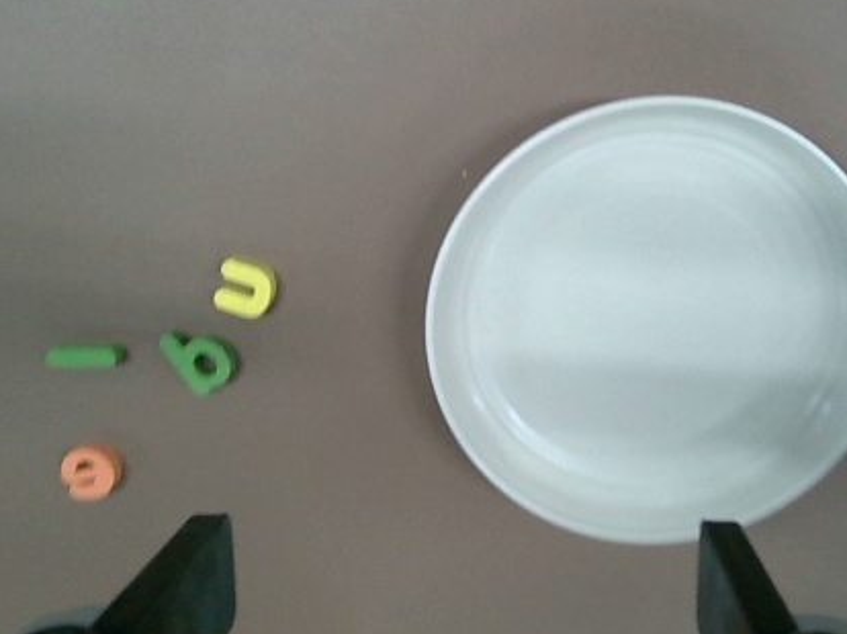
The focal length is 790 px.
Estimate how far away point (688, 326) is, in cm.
35.5
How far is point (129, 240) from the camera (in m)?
0.353
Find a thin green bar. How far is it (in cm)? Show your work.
Pixel: (80, 354)
Opposite edges: (48, 356), (125, 356)
Span in the image = 125 − 48 = 77 px
Physical span ≈ 3.6 cm
Distance from the camera = focal length × physical span ÷ span in the image = 790 × 3.6 ÷ 77 = 36.9 cm
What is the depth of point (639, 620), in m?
0.395
